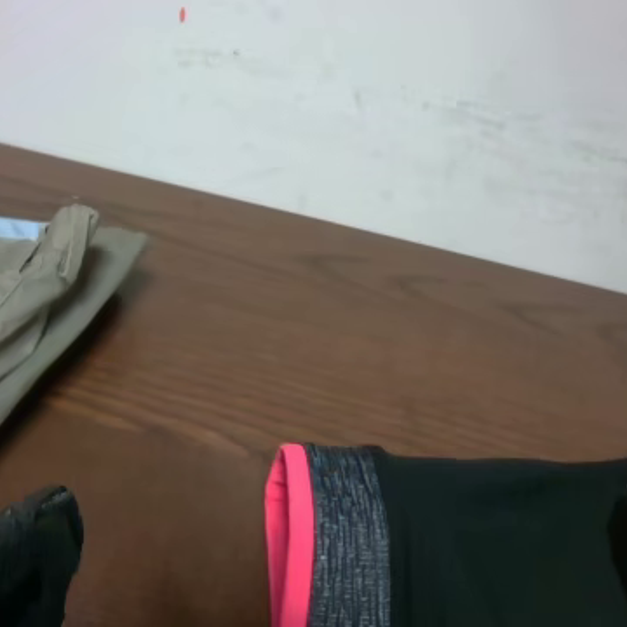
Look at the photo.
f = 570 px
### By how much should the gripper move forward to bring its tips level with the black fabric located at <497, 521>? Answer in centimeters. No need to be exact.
16 centimeters

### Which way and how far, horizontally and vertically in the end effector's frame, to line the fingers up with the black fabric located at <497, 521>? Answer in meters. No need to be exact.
Right by 0.08 meters and down by 0.17 meters

